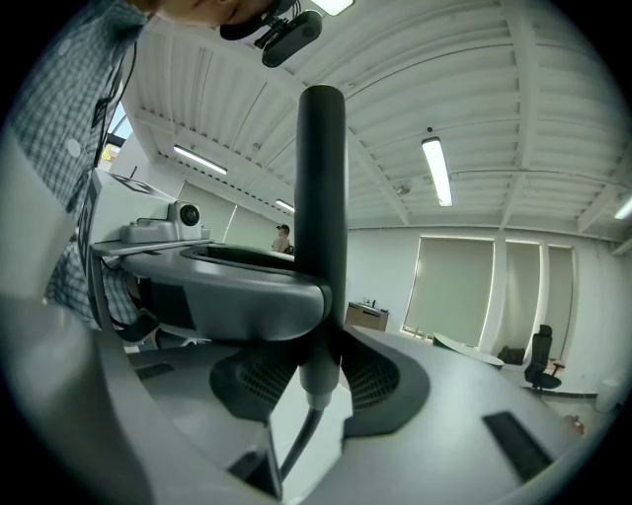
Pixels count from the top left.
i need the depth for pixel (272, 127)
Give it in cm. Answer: 164 cm.
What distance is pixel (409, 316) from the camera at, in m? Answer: 2.58 m.
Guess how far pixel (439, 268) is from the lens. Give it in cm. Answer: 244 cm.
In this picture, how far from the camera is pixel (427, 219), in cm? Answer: 261 cm.
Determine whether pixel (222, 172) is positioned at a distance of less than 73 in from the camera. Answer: No.
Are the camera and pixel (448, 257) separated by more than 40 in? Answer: Yes.
